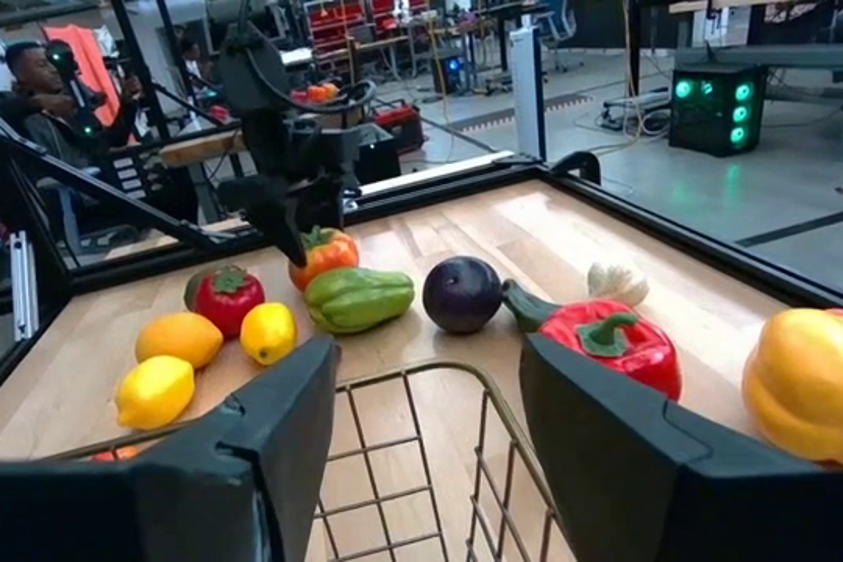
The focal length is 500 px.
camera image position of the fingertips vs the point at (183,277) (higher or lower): lower
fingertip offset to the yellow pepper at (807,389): 20 centimetres right; 8 centimetres down; 12 centimetres forward
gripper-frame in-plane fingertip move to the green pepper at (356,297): 3 centimetres left; 11 centimetres down
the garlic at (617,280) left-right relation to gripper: right
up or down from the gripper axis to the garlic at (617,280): down
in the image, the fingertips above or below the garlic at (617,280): below
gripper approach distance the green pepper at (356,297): 32 centimetres
